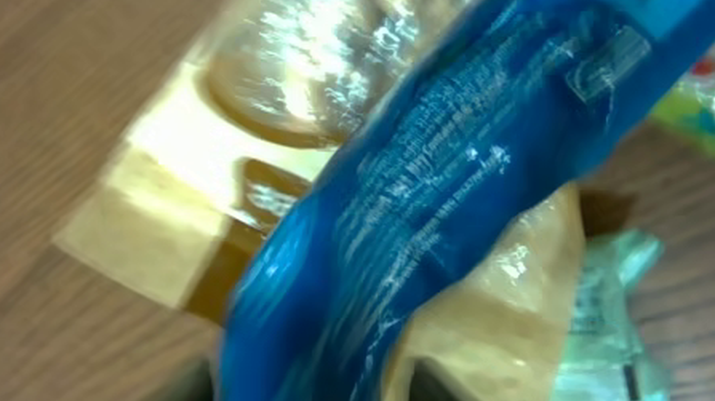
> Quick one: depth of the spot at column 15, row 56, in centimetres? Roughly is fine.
23
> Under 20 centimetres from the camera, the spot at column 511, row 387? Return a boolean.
True
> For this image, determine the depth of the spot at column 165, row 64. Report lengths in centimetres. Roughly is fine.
21
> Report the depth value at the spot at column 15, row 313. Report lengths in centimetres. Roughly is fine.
27
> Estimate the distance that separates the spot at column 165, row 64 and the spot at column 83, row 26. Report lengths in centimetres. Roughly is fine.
4
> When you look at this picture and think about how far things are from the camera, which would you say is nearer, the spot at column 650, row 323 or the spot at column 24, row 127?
spot at column 650, row 323
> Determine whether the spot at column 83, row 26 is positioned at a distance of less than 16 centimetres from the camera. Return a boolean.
False
